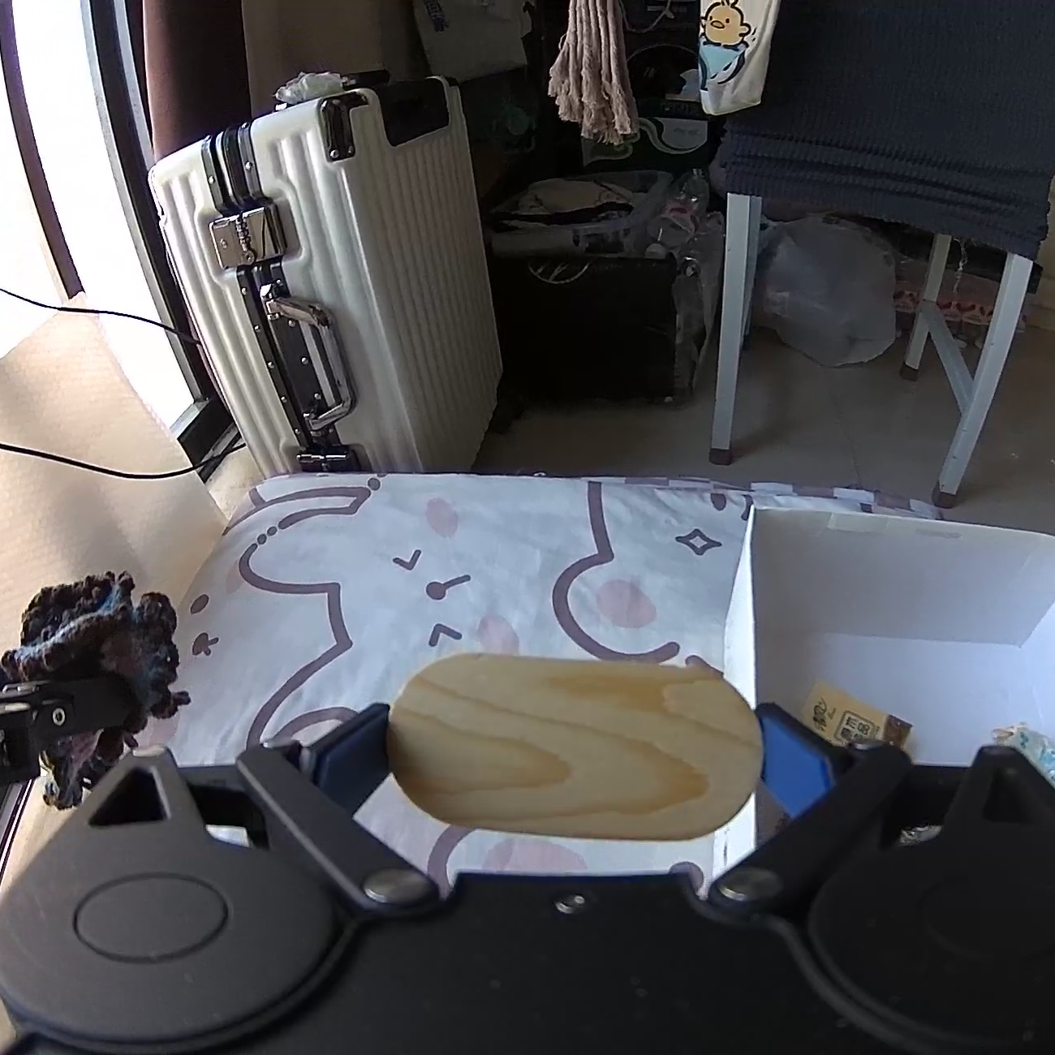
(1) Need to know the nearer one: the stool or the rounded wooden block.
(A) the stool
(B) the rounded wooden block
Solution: B
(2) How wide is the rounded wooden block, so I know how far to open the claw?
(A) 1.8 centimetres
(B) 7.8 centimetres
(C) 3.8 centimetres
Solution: C
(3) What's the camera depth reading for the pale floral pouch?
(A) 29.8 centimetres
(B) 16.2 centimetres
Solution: A
